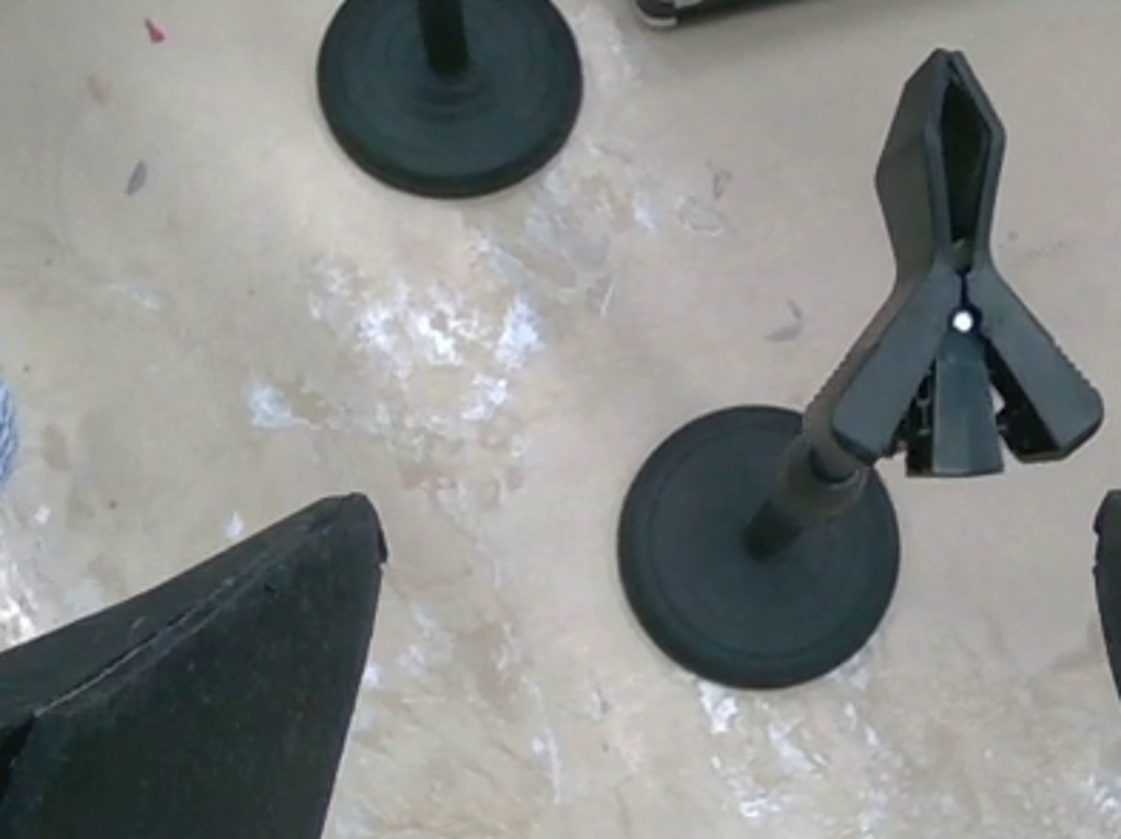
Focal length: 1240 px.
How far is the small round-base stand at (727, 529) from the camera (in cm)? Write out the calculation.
Physical span ≈ 10.7 cm
Opposite edges: (647, 464), (865, 642)
Span in the image = √((865 - 647)² + (642 - 464)²) = 281 px
Depth = focal length × physical span / span in the image = 1240 × 10.7 / 281 = 47.2 cm
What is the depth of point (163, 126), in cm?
50.5
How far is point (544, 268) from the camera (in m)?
0.509
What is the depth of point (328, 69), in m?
0.509
